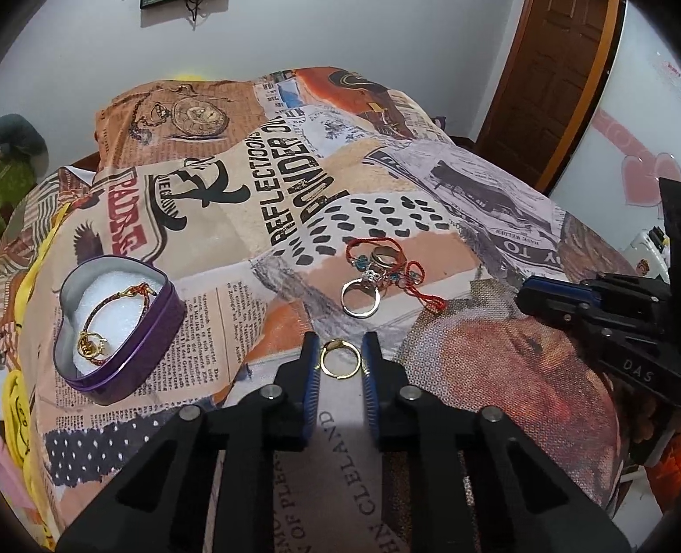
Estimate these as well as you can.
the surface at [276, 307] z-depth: 5.3 inches.
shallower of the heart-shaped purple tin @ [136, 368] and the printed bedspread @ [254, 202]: The heart-shaped purple tin.
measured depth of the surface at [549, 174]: 34.3 inches.
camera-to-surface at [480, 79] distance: 56.3 inches.
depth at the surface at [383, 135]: 14.7 inches.
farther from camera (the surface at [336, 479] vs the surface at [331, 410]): The surface at [331, 410].
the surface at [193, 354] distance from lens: 5.7 inches.
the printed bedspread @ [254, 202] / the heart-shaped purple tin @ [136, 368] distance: 6.7 inches.
